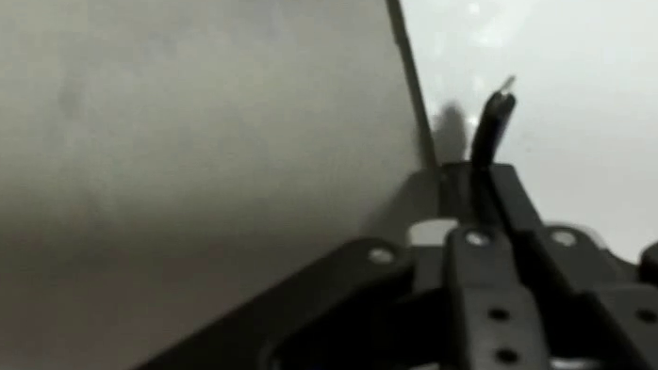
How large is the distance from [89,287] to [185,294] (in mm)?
26

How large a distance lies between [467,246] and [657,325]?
0.037 meters

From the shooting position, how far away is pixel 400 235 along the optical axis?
0.195 m

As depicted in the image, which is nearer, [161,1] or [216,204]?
[161,1]

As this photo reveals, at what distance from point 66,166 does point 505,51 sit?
0.377 feet

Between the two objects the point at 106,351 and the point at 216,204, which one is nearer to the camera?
the point at 216,204

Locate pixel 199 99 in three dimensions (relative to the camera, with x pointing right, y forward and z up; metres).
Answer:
(-0.032, 0.172, 0.021)

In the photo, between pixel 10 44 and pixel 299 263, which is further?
pixel 299 263

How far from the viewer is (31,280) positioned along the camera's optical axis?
0.197 metres

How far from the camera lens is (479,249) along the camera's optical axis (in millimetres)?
123

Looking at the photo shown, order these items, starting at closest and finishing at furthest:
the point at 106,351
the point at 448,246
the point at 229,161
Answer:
the point at 448,246, the point at 229,161, the point at 106,351

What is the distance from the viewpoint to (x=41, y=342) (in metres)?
0.208

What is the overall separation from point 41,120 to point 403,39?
0.091 meters

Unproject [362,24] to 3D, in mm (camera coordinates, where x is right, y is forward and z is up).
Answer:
(8, 164, 39)

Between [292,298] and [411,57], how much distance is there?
0.267 ft

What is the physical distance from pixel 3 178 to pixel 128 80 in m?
0.043

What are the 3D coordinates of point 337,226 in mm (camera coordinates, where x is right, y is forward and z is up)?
(3, 193, -11)

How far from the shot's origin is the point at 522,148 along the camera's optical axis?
181mm

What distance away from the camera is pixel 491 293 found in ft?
0.338

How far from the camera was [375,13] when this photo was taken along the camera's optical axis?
16.3 centimetres

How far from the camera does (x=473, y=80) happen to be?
0.563 ft

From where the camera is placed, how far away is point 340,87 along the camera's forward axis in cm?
17.2

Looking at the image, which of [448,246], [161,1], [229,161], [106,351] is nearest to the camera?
[448,246]
